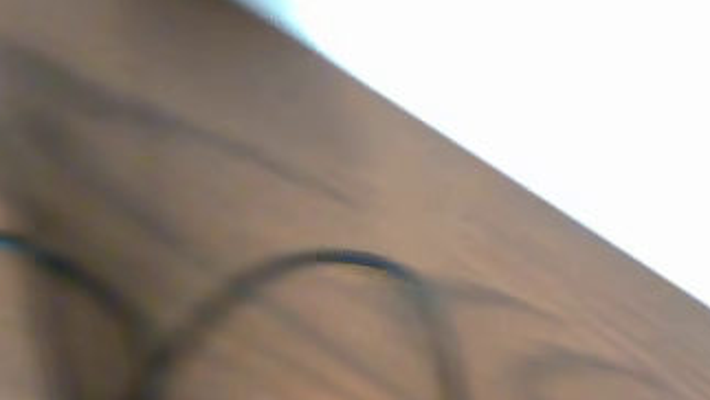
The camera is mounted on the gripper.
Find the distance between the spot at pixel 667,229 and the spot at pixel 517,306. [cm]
roughly 9.5 cm

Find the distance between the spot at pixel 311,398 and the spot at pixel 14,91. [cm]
roughly 18.4 cm

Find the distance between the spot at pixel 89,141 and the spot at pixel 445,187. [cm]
roughly 18.2 cm

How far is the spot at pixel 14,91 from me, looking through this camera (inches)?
Depth: 11.6 in.

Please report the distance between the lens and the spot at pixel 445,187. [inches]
15.2 in or so.

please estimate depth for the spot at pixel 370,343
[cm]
That's 34.2 cm.

